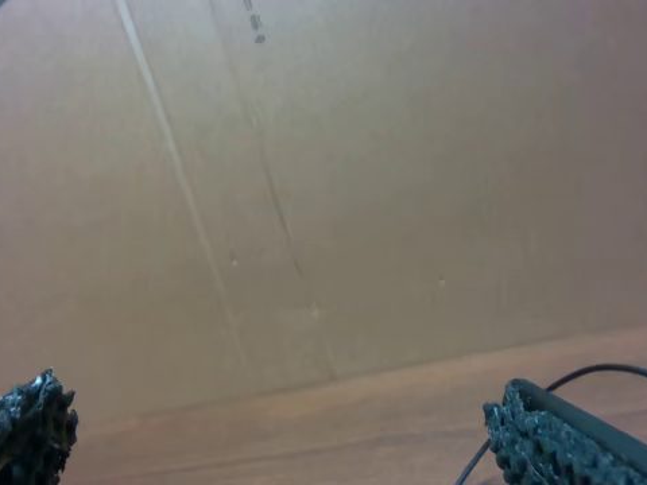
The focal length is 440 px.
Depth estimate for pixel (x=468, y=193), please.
0.598 metres

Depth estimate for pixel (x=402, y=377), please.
0.632 metres

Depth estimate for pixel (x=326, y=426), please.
0.573 metres

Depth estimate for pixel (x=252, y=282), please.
0.683 metres

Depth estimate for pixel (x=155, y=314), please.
0.729 metres

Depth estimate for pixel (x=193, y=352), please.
0.729 metres

